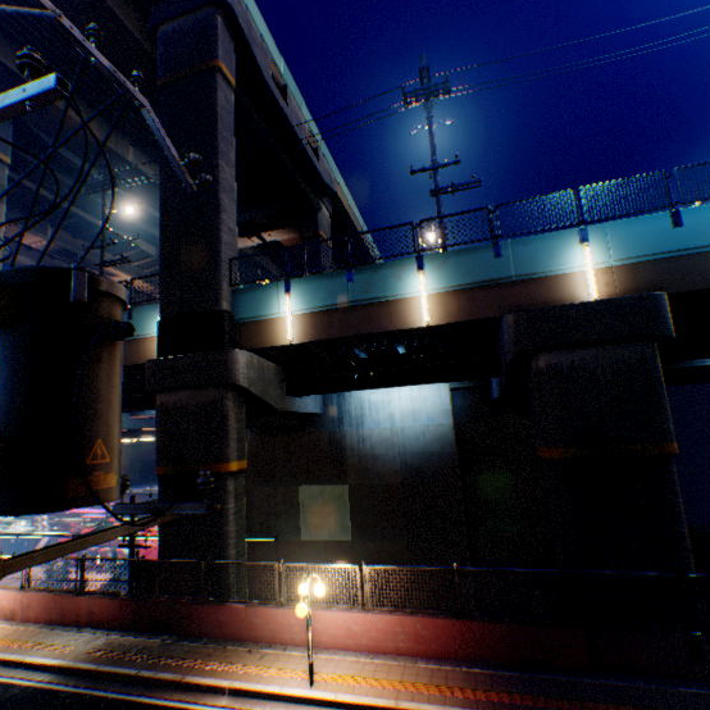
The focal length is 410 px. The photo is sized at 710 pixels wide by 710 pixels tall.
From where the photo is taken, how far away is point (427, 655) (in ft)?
34.6

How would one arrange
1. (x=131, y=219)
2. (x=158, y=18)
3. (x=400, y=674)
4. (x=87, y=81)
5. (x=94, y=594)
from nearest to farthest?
(x=400, y=674) → (x=94, y=594) → (x=158, y=18) → (x=87, y=81) → (x=131, y=219)

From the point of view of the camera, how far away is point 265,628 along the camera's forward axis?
460 inches

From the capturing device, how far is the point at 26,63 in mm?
2381

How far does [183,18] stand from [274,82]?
237 inches

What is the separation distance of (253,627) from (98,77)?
27743 mm

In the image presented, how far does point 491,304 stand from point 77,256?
3802 cm

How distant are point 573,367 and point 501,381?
4.01m

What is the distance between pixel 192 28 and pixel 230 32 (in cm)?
164

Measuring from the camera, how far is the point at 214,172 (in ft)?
55.0

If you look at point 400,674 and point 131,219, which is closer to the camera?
point 400,674

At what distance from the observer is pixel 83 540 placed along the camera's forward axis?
2896 mm

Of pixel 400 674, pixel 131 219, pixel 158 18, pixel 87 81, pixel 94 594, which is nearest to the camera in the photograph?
pixel 400 674

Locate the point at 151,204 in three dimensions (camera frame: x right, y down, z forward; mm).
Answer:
(-15820, -11694, 31549)

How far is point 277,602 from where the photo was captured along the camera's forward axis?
1170 cm

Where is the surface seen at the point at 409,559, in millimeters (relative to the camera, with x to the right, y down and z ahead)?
(2864, 10787, 21498)

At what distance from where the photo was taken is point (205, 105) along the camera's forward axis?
17407 millimetres

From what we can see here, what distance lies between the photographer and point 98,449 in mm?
2701

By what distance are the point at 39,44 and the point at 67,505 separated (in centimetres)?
2773

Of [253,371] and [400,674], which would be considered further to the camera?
[253,371]

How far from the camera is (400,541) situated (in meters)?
21.7

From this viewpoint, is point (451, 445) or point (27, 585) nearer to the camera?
point (27, 585)

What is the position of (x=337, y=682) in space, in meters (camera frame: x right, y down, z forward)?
(-0.42, 7.89, 9.69)
